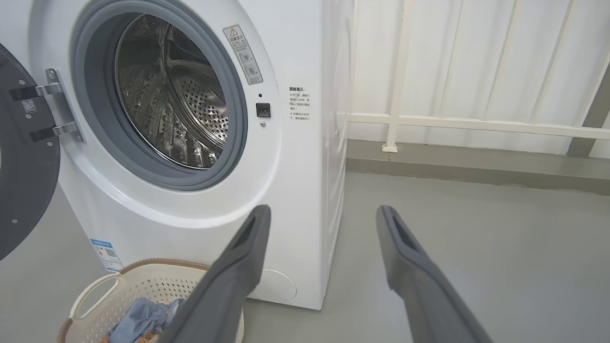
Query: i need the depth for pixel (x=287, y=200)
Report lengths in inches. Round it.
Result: Approx. 18 inches.
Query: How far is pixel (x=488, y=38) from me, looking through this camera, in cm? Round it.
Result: Approx. 101 centimeters.
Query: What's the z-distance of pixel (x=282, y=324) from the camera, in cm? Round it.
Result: Approx. 58 centimeters.
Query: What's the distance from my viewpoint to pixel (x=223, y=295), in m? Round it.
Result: Approx. 0.07 meters.
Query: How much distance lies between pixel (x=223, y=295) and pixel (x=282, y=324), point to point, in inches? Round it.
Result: Approx. 23 inches.
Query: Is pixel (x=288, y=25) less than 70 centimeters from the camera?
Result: Yes.
